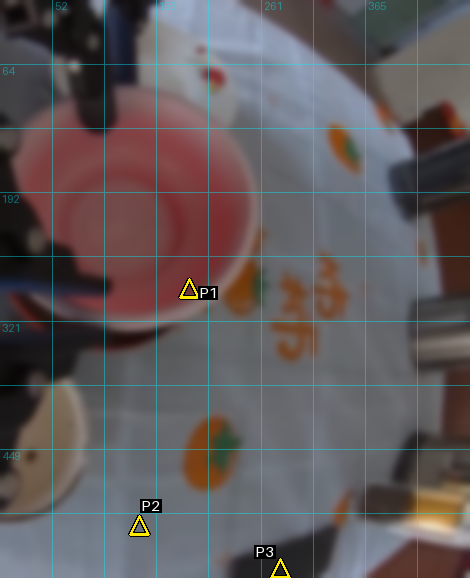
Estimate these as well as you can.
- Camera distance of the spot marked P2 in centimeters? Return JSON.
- {"value_cm": 19.7}
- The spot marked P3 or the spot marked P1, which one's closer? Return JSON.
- {"value": "spot marked P1"}
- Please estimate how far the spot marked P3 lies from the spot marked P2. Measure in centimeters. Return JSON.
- {"value_cm": 18.1}
